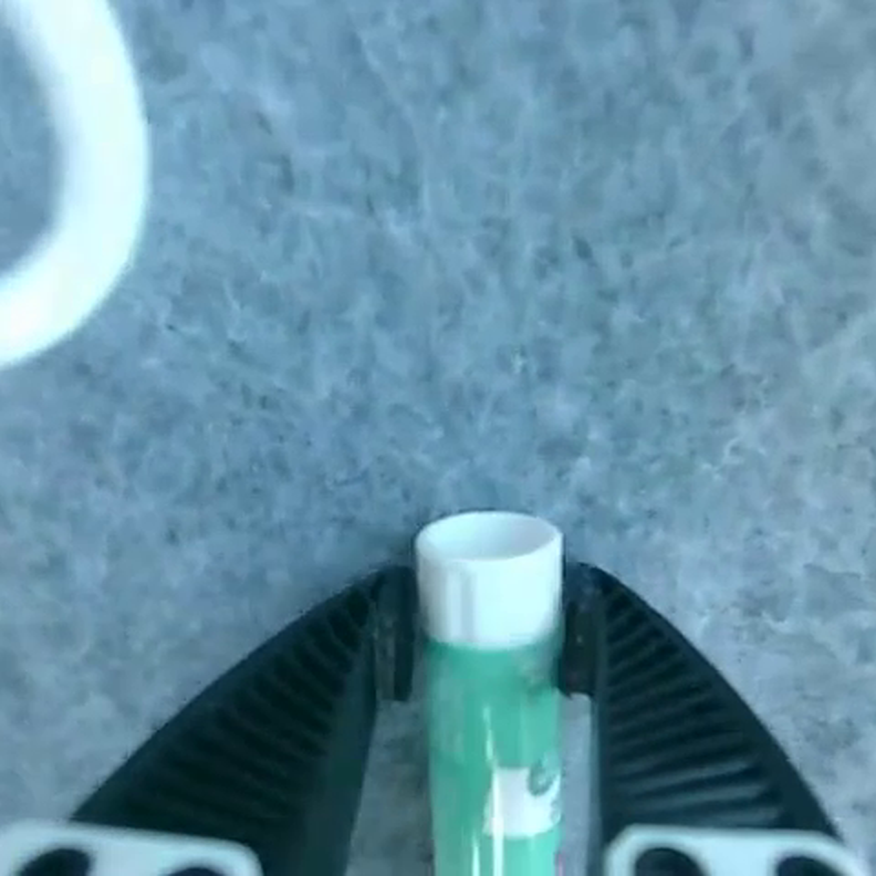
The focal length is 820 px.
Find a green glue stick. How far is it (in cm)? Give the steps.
Position in the image: (488, 564)
Edge pixels: (427, 693), (557, 693)
Apparent size = 557 − 427 = 130 px
Actual size ≈ 1.8 cm
Distance = focal length × actual size / apparent size = 820 × 1.8 / 130 = 11.4 cm
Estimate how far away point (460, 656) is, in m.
0.108
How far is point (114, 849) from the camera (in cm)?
7.1
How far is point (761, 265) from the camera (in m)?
0.116
